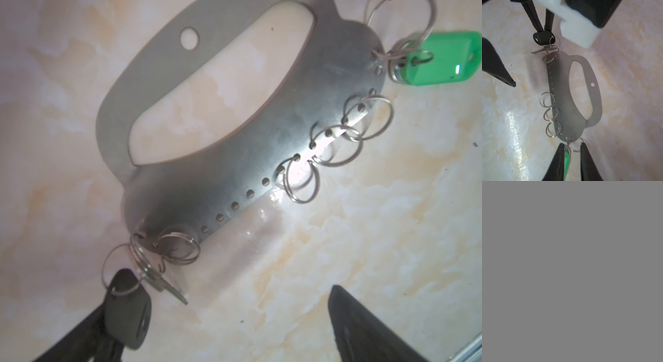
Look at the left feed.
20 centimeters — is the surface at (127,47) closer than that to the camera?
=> Yes.
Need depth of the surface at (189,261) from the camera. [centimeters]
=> Depth: 11.5 centimeters.
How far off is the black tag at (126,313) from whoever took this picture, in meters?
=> The black tag at (126,313) sits about 0.085 meters away.
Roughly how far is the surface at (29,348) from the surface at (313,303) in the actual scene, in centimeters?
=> About 17.7 centimeters.
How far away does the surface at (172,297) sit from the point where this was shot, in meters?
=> 0.120 meters or so.
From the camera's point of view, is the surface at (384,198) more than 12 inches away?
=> No.
